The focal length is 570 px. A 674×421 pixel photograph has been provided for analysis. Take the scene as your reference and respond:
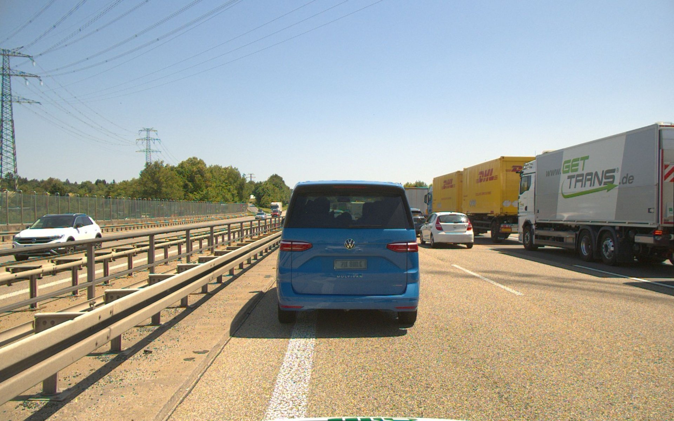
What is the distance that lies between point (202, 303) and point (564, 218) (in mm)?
14830

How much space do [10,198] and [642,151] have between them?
4223 cm

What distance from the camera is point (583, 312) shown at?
866cm

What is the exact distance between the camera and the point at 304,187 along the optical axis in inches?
281

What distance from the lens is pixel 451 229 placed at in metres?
23.8

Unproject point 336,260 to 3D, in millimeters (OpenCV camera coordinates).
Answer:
(-80, 626, 7033)

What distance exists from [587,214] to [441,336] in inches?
509

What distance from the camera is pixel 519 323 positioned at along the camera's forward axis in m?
7.76

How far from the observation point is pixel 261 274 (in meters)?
12.7

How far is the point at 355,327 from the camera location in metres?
7.23

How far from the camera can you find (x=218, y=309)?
8174 millimetres

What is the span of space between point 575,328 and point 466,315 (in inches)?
59.2

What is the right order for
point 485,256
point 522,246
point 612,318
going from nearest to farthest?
point 612,318
point 485,256
point 522,246

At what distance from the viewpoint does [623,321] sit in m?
8.03

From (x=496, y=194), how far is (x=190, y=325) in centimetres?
2310

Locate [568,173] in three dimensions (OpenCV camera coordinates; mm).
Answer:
(7738, -1085, 19385)

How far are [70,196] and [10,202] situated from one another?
9.92 meters

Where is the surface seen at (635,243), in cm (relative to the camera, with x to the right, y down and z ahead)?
(818, 96, 1581)

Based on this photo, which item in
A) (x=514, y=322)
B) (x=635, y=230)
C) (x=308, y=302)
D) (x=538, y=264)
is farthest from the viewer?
(x=538, y=264)

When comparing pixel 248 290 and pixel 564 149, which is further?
pixel 564 149

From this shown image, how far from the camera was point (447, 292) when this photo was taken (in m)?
10.7

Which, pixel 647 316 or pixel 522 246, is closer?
pixel 647 316

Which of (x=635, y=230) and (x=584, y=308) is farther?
(x=635, y=230)
